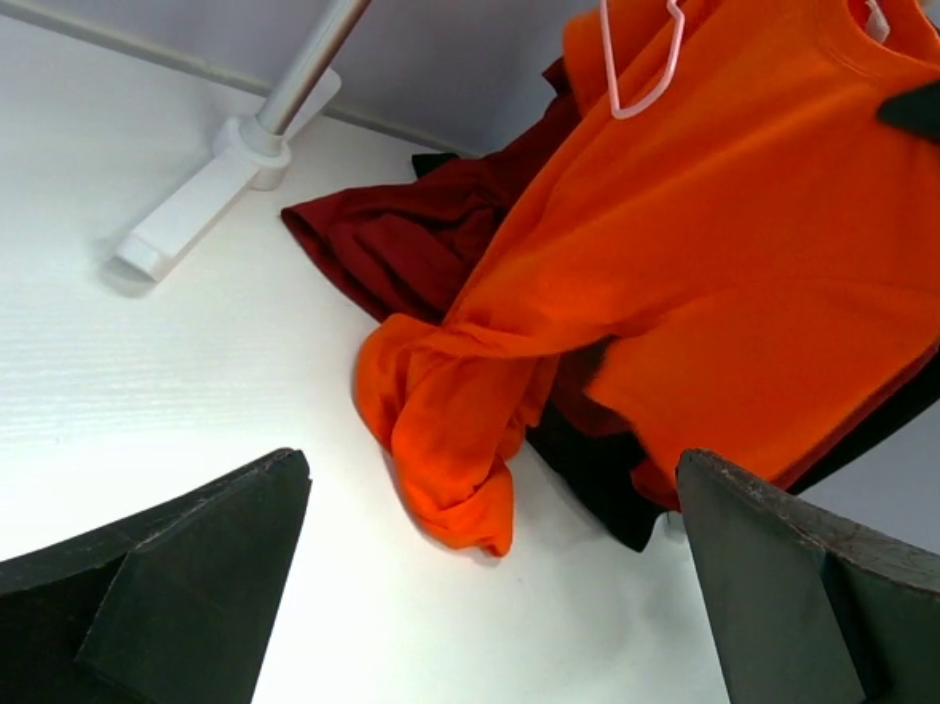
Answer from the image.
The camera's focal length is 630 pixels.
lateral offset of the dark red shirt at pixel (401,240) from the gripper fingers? 9.4 centimetres left.
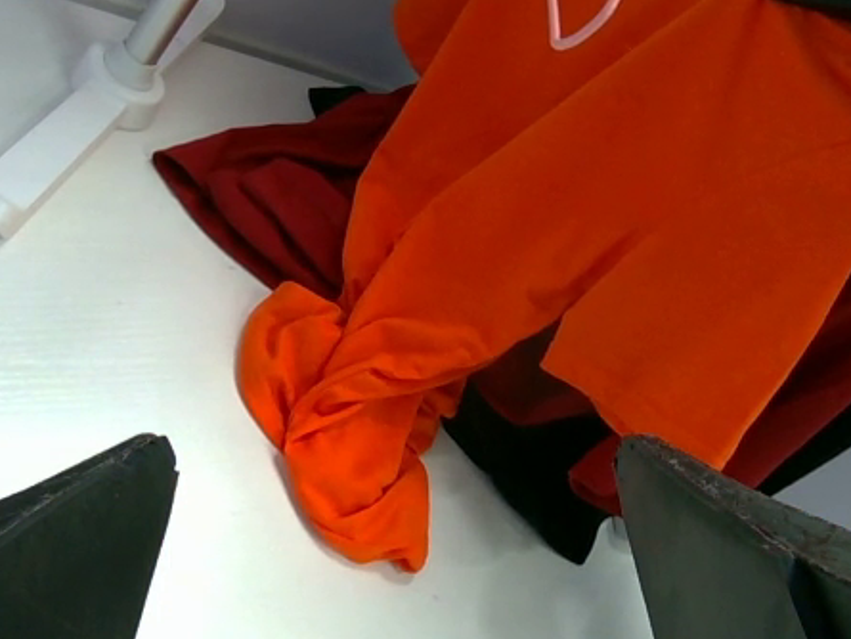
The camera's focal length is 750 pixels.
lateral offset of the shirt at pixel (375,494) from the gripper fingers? 2.2 centimetres left.
